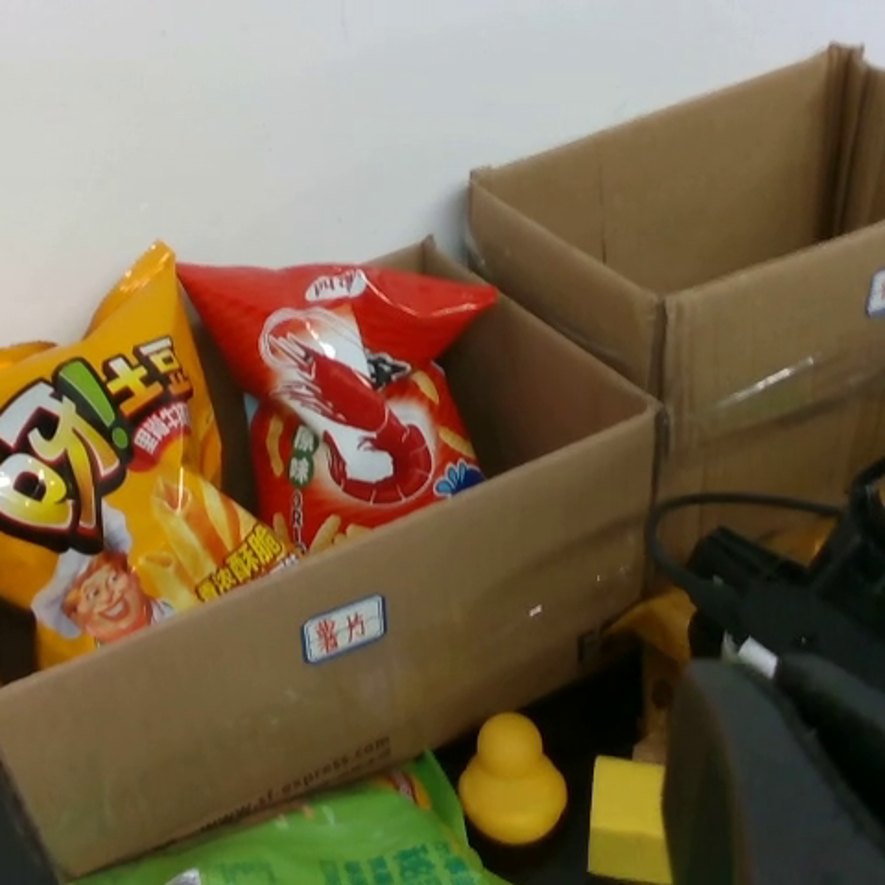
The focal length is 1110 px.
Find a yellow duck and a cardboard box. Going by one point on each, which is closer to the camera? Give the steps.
Yellow duck: at (511, 788), depth ≈ 50.2 cm
Cardboard box: at (719, 244), depth ≈ 74.5 cm
Compare the depths: 50.2 < 74.5
Answer: yellow duck
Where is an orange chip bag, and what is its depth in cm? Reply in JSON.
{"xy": [80, 450], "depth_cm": 51.6}
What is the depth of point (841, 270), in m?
0.526
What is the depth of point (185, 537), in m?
0.496
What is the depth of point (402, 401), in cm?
56.9
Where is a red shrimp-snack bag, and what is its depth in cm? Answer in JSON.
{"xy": [358, 437], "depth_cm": 55.6}
